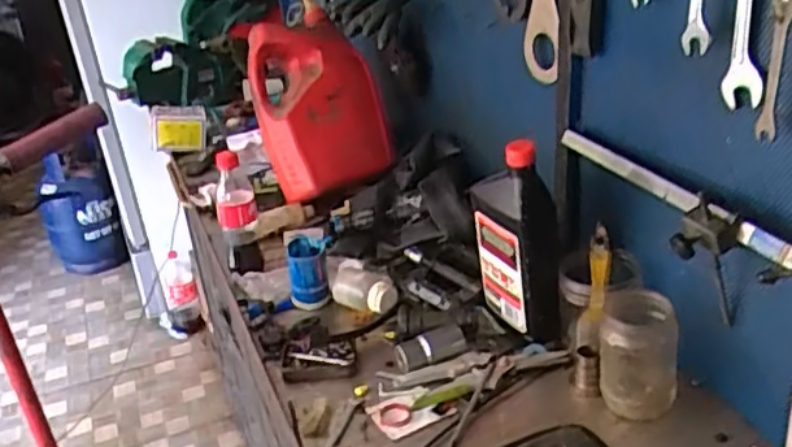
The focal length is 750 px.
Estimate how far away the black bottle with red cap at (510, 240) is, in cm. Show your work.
Edges: (513, 140), (541, 344)
Actual span: about 23.9 cm
Span in pixels = sqrt((541 - 513)^2 + (344 - 140)^2) = 206 px
Depth = focal length * actual span / span in pixels = 750 * 23.9 / 206 = 87.0 cm
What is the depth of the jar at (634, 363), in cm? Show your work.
Edges: (638, 289), (638, 420)
Actual span: about 13.4 cm
Span in pixels = 420 - 289 = 131 px
Depth = focal length * actual span / span in pixels = 750 * 13.4 / 131 = 76.7 cm
